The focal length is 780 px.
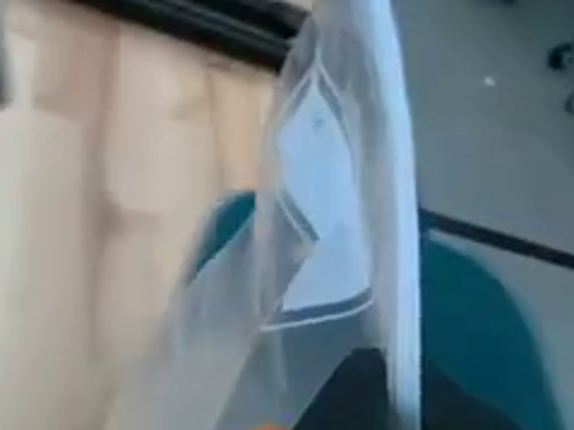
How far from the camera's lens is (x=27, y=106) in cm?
48.6

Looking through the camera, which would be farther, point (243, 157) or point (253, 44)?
point (253, 44)

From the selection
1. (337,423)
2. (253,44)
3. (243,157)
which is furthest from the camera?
(253,44)

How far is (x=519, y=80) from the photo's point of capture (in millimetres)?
2998

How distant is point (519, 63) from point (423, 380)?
3.19 m

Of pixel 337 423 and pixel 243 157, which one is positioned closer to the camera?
pixel 337 423

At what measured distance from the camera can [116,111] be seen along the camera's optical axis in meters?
0.52

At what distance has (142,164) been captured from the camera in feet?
1.65

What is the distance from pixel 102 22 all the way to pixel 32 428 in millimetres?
319

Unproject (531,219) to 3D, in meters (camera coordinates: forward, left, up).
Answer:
(2.409, -0.766, -0.016)

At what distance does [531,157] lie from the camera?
266.3 cm

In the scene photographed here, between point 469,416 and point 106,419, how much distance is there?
326 millimetres

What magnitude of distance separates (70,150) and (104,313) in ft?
0.38

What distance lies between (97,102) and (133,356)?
0.19m

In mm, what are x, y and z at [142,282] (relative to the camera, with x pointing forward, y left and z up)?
(445, 82, -39)

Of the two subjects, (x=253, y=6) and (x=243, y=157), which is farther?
(x=253, y=6)

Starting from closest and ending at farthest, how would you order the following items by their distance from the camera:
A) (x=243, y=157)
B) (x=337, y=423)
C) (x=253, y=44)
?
1. (x=337, y=423)
2. (x=243, y=157)
3. (x=253, y=44)

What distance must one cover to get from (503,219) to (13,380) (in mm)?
2109

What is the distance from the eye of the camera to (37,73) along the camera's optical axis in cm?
50.9

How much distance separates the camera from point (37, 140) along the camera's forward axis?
474 millimetres

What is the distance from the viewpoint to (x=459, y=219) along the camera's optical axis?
87.01 inches

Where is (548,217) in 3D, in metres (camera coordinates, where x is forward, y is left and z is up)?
(2.471, -0.841, -0.008)

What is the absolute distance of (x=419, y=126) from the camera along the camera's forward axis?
7.916ft
